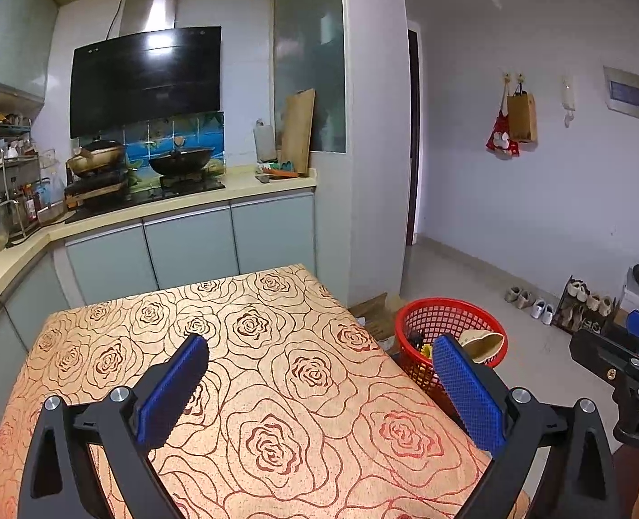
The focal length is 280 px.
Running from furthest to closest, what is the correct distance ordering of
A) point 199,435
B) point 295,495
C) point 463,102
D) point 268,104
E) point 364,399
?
1. point 463,102
2. point 268,104
3. point 364,399
4. point 199,435
5. point 295,495

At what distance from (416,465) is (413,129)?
2421 mm

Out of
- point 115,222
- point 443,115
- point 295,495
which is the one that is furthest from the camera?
point 443,115

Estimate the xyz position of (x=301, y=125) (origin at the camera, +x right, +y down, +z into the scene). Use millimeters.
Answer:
(-78, -599, 1143)

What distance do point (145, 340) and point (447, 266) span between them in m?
2.17

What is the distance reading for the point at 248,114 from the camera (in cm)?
142.9

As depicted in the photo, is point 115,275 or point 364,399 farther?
point 115,275

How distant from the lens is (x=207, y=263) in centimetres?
108.5

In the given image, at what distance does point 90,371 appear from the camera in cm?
30.2

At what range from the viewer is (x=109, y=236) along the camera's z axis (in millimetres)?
833

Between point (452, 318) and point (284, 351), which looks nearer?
point (284, 351)

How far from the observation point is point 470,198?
1.96 m

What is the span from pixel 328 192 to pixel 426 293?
1.04 m

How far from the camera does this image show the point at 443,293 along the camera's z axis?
1737 millimetres

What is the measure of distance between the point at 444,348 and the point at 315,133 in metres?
1.19

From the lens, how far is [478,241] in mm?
1982

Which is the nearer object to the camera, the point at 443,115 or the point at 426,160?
the point at 443,115

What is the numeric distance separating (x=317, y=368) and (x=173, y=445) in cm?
21.4

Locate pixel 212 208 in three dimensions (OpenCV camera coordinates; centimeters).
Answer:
(-41.7, -19.7, 102.0)

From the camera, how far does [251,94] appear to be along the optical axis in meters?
1.39

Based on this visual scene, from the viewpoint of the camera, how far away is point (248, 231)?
44.53 inches

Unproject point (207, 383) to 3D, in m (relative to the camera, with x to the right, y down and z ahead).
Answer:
(-0.148, 0.164, 0.322)

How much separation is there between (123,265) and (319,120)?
3.280 ft
